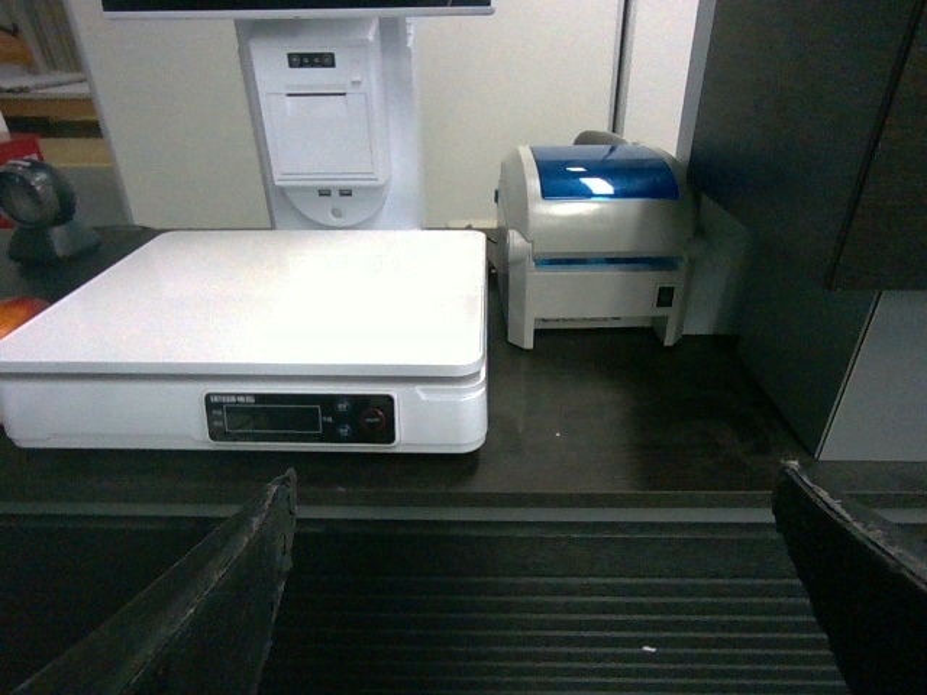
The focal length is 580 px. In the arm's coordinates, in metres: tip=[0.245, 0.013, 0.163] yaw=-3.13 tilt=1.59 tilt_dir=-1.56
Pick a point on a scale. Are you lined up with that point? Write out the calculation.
Scale: pixel (123, 377)
Going straight down, the gripper lands: below the picture
Gap right in the picture ≈ -0.252 m
Gap up in the picture ≈ 0.264 m
Picture right, in the arm's axes = (cos(yaw), sin(yaw)) = (cos(-3.13), sin(-3.13)) = (-1.000, -0.012)
Picture up, in the arm's axes = (-sin(yaw), cos(yaw)) = (0.012, -1.000)
Move = gap right * picture right + gap up * picture up = -0.252 * (-1.000, -0.012) + 0.264 * (0.012, -1.000) = (0.255, -0.261) m
Goal = tip + move = (0.245, 0.013) + (0.255, -0.261) = (0.500, -0.248) m
Length of the move = sqrt(0.255^2 + (-0.261)^2) = 0.365 m
Lined up (within 0.02 m)? 0.365 >= 0.02, so no
